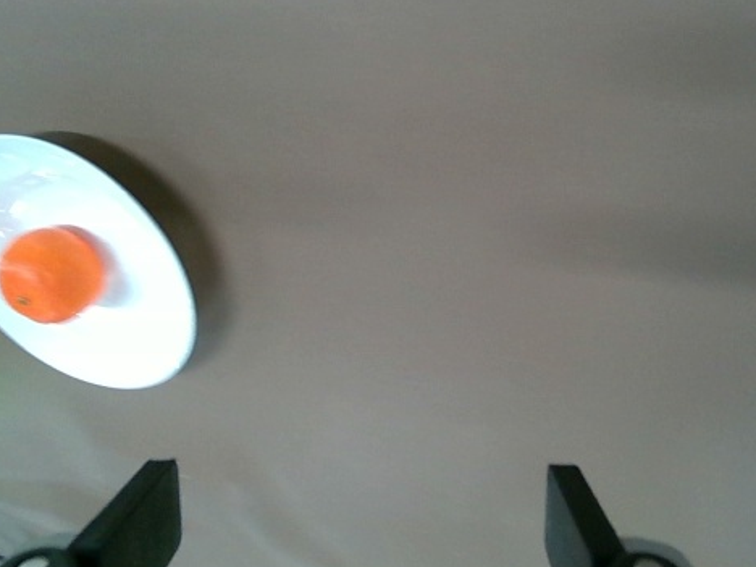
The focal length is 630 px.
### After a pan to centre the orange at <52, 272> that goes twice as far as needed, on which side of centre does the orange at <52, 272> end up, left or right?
right

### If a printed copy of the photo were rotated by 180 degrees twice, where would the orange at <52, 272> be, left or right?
left

